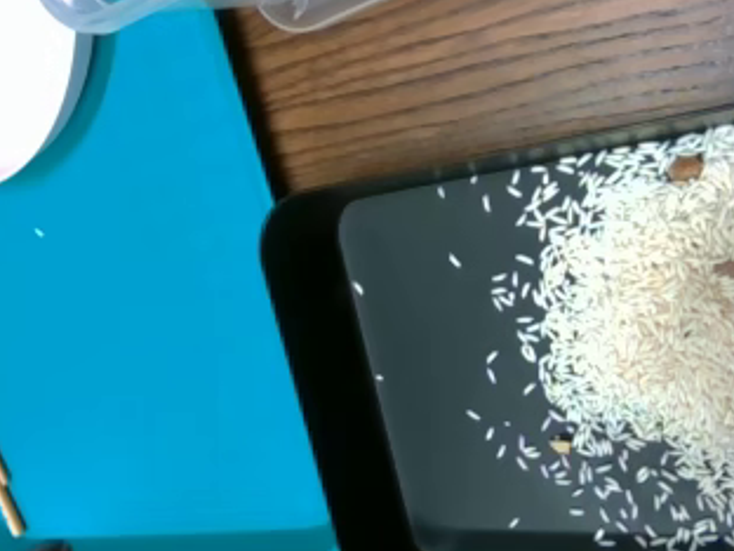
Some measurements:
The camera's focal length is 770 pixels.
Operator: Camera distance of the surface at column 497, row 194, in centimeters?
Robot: Approx. 27.8 cm
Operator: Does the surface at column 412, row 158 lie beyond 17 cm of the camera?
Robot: Yes
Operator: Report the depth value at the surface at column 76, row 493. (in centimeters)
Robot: Approx. 44.0 cm
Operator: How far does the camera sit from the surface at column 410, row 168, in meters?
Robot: Approx. 0.295 m
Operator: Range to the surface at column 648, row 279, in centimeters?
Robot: Approx. 25.9 cm
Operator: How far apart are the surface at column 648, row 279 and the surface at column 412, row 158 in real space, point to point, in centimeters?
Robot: Approx. 9.8 cm
